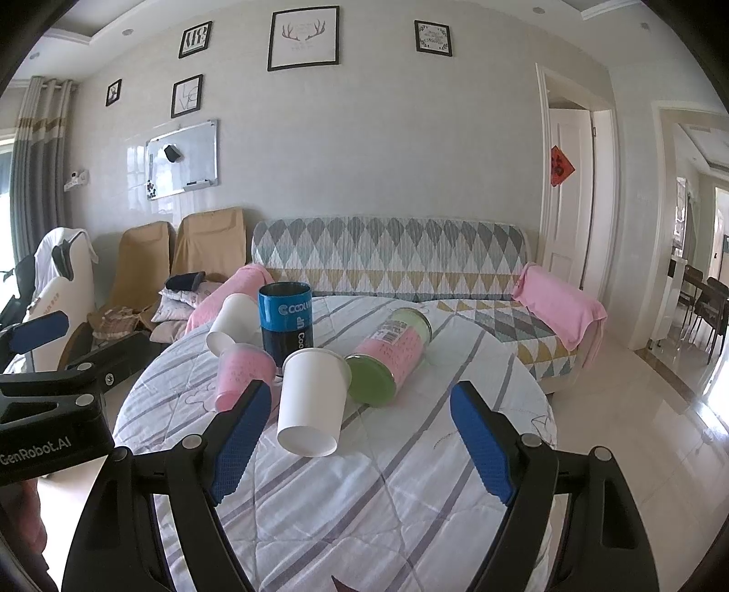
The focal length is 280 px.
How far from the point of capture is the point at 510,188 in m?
1.462

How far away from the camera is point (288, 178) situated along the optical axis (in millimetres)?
1412

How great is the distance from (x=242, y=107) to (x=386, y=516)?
1.854 meters

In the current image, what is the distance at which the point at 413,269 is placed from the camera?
4.647 ft

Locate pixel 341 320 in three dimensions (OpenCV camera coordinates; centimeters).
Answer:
(-3.1, 1.4, 47.2)

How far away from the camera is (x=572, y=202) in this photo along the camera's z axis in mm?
1915

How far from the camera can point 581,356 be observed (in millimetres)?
1001

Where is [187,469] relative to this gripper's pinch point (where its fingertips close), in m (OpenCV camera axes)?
(-0.049, 0.007, -0.071)

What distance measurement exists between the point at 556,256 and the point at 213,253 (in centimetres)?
287.0

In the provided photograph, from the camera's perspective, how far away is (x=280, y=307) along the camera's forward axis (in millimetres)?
297

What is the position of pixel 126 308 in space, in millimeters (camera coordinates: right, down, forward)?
(-1536, -29, 1376)

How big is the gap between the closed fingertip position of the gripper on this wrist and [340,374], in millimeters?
134

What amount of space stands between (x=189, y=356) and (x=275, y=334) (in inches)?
6.85

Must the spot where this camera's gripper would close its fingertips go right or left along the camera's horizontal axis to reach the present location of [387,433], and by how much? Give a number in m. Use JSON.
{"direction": "right", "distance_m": 0.025}

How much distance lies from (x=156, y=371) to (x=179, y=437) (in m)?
0.150

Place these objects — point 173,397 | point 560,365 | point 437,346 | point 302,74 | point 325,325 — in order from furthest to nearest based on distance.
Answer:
point 302,74 → point 560,365 → point 325,325 → point 437,346 → point 173,397

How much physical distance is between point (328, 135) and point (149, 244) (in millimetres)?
1333

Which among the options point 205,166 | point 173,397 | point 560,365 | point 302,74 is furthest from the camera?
point 205,166

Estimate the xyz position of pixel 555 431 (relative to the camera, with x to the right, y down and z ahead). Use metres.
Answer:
(0.214, 0.130, 0.231)

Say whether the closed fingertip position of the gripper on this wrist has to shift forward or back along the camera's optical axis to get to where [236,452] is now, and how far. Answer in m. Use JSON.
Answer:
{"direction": "back", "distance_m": 0.052}

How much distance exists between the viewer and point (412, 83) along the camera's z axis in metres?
1.206

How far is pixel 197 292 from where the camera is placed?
125.0cm

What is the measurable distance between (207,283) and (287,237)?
0.508 metres

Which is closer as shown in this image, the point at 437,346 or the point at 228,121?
the point at 437,346

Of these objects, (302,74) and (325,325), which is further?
(302,74)

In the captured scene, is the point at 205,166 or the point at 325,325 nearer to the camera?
the point at 325,325

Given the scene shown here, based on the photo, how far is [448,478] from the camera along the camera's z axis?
196 millimetres
